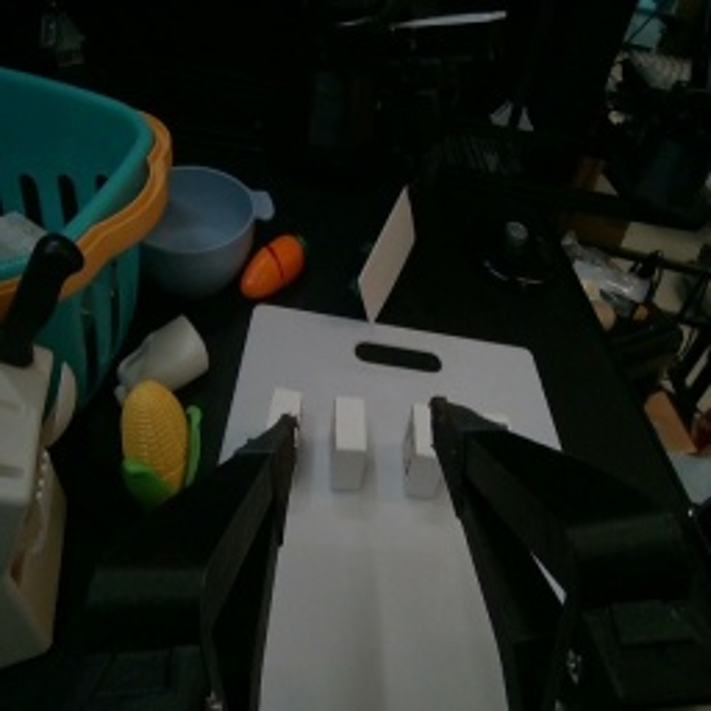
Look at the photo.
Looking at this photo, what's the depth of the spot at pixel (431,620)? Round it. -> 25 cm.
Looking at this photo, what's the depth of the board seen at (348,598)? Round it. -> 26 cm.
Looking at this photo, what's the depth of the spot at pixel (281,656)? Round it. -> 23 cm.
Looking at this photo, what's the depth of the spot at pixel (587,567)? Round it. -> 7 cm.
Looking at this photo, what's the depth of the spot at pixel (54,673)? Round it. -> 21 cm.
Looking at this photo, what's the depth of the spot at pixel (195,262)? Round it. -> 35 cm.
